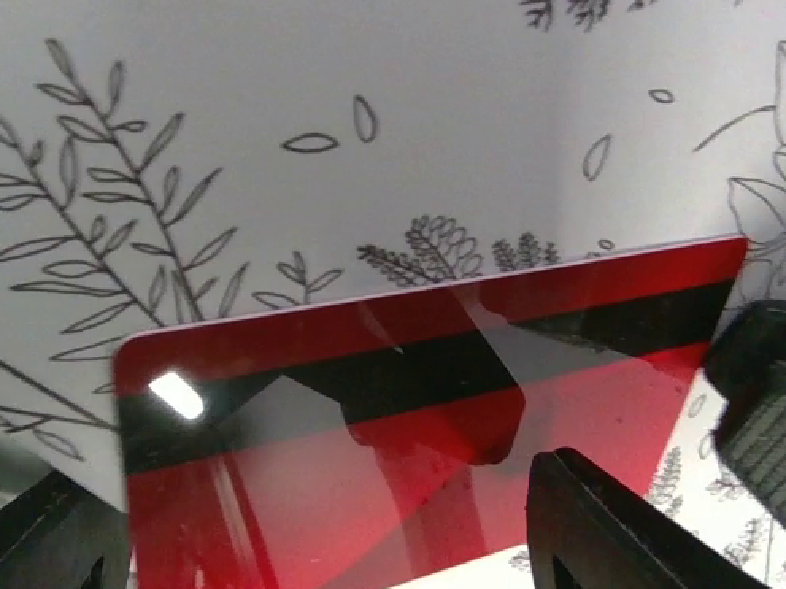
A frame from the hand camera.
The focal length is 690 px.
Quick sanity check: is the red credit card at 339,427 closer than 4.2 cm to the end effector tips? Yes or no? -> yes
